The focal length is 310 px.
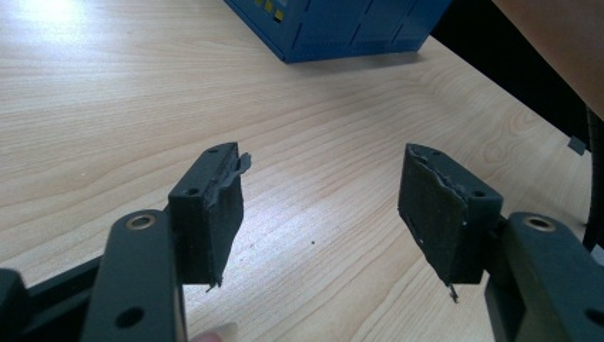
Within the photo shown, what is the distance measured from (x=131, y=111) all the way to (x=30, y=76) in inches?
2.35

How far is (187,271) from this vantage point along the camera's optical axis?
81mm

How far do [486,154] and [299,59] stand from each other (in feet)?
0.702

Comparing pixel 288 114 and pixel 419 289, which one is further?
pixel 288 114

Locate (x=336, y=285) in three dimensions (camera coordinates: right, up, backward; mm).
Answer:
(19, -61, -165)

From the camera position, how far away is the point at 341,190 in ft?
0.695

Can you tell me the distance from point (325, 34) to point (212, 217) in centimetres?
26.6

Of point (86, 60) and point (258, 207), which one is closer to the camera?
point (258, 207)

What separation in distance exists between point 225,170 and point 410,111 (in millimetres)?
271

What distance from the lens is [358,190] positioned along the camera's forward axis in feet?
0.714

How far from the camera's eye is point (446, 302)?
0.182 metres

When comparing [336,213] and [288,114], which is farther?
[288,114]

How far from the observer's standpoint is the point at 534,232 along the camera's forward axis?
67mm

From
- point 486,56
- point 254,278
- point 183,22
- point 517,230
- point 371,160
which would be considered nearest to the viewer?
point 517,230

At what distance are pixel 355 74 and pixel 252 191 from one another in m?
0.204

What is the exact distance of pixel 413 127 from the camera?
302 mm

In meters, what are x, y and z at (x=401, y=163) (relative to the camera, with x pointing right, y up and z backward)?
(0.082, 0.007, -0.256)

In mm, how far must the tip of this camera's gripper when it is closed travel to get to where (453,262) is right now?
53

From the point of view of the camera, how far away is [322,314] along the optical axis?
0.500 feet

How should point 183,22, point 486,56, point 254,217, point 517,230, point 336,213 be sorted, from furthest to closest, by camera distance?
1. point 486,56
2. point 183,22
3. point 336,213
4. point 254,217
5. point 517,230

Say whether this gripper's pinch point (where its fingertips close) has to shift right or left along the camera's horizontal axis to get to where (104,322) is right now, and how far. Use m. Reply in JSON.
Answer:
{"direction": "left", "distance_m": 0.036}

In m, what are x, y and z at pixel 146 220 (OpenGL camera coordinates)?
(-0.038, -0.012, -0.075)

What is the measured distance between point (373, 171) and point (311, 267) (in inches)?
3.95

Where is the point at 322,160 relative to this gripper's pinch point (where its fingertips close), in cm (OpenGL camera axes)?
(1.0, 0.3, -11.7)

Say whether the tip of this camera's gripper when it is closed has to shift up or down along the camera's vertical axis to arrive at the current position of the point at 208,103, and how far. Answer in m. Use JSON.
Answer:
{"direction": "up", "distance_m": 0.044}

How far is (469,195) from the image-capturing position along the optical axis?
0.075 meters

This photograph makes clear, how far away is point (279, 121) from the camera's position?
0.236 metres
